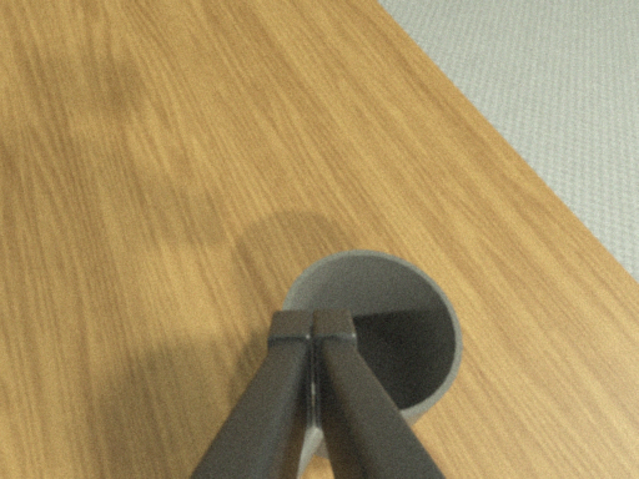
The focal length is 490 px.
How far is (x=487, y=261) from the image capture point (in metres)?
0.33

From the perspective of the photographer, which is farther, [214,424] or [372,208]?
[372,208]

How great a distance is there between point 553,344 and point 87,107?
36.5 cm

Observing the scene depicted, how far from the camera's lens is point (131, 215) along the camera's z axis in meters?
0.32

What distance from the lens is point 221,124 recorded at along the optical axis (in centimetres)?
37.7

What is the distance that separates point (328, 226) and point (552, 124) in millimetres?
1406

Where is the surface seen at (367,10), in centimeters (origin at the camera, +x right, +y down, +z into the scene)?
(4.9, -23.4, 49.9)

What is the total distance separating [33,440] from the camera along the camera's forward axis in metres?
0.24

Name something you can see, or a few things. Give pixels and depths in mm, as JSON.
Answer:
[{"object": "mug", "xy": [387, 328], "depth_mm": 275}]

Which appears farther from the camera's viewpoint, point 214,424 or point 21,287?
point 21,287

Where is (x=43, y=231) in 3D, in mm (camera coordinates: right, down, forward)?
(-171, -5, 303)

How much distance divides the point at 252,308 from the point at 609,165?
1457mm

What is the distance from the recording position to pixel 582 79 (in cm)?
166.2

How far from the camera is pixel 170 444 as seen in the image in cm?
24.2

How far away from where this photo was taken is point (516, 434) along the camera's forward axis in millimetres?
267

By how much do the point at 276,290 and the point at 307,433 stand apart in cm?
12.2

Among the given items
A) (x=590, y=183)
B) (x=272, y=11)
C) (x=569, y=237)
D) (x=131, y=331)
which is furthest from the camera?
(x=590, y=183)

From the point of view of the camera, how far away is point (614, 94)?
163.4cm
